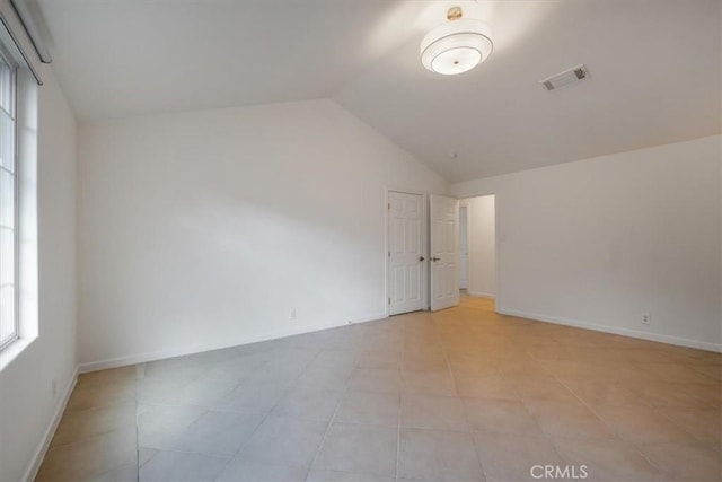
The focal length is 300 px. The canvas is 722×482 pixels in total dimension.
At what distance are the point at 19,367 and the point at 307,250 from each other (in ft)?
8.85

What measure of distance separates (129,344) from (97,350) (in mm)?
238

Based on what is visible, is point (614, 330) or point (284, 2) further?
point (614, 330)

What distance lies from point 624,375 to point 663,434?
3.05 ft

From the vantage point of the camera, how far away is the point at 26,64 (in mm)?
1579

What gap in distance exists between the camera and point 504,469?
1.57 m

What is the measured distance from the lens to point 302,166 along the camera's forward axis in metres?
3.92

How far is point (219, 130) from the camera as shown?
3.36 metres

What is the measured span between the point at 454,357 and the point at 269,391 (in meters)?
1.82

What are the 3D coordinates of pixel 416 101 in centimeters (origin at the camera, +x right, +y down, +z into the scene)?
(68, -171, 370)

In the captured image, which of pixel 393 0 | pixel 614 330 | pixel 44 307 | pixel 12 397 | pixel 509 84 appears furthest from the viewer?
pixel 614 330

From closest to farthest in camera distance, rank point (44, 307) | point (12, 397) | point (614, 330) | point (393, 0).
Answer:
point (12, 397) → point (44, 307) → point (393, 0) → point (614, 330)

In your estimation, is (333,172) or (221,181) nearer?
(221,181)

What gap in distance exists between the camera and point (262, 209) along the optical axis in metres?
3.62

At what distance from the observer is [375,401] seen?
2244 mm

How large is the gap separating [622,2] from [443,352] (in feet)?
10.5

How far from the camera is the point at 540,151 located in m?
4.11

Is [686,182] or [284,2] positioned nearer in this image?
[284,2]

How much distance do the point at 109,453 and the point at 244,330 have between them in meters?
1.77

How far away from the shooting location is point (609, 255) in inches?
152

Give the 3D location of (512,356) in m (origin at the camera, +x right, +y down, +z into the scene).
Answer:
(1.56, 1.18, 3.10)

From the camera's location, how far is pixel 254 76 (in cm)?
277

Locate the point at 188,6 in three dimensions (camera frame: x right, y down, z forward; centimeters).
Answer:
(-96, -131, 169)
